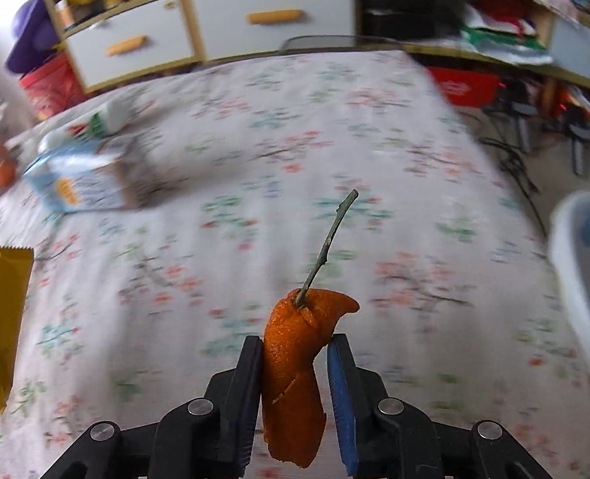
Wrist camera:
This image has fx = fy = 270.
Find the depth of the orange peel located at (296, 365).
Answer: ~0.097 m
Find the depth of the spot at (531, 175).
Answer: ~0.568 m
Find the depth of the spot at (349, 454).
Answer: ~0.059 m
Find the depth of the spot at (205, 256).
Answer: ~0.186 m
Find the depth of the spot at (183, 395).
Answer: ~0.139 m
